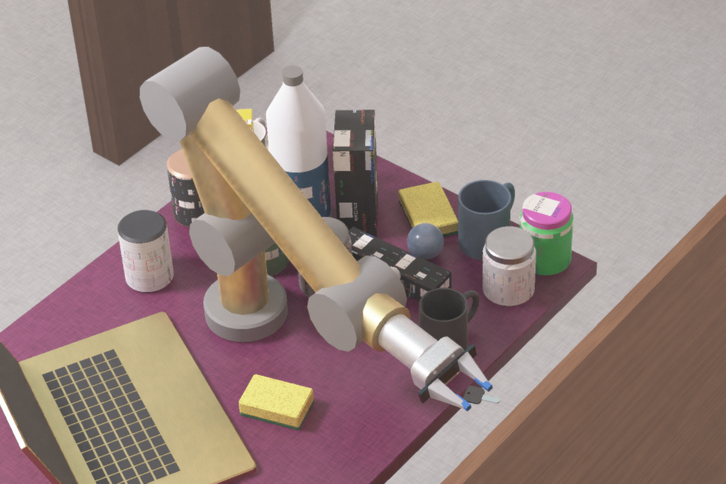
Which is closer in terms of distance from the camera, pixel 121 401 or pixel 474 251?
pixel 121 401

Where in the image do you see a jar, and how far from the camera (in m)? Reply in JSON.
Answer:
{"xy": [509, 266], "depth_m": 2.758}

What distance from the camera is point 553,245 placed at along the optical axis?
2813 mm

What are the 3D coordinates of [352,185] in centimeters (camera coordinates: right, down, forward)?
(-1.7, -8.6, 286.0)

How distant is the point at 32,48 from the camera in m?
4.946

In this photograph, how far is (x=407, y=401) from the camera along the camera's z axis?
2680 millimetres

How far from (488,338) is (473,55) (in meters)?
2.183

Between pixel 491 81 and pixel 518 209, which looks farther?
pixel 491 81

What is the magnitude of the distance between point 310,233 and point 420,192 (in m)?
0.433

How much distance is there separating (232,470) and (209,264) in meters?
0.314

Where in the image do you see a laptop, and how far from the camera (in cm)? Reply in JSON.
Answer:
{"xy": [122, 411], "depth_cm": 266.7}

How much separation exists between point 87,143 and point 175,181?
1783mm

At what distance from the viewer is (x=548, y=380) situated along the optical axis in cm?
224.9

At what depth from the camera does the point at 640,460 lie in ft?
8.504

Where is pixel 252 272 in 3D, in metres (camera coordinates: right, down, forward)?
(-0.161, 0.044, 2.721)

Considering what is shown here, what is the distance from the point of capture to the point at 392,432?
2636 millimetres

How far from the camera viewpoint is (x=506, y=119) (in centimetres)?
465.6

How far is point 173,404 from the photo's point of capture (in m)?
2.673

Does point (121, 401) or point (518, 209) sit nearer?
point (121, 401)
